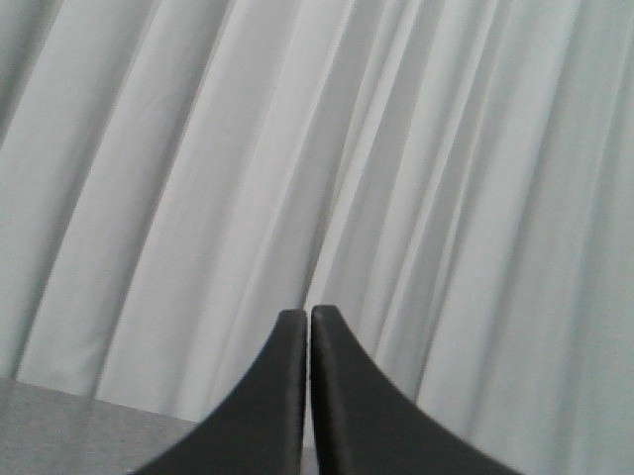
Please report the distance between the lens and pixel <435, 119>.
86.3 cm
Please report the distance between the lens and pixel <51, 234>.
75.7 cm
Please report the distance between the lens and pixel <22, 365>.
75.2 cm
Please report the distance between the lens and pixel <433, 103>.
85.9 cm
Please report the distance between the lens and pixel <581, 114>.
87.4 cm
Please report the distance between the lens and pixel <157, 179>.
78.1 cm
